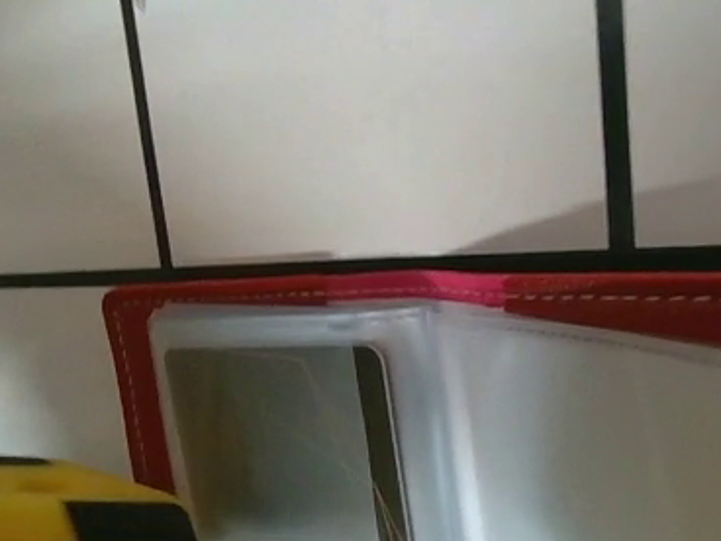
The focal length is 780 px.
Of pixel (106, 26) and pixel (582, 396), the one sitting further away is pixel (106, 26).
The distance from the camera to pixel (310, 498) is 0.136 metres.
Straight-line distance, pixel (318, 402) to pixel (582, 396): 0.047 metres.
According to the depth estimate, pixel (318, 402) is 0.131 metres from the camera.
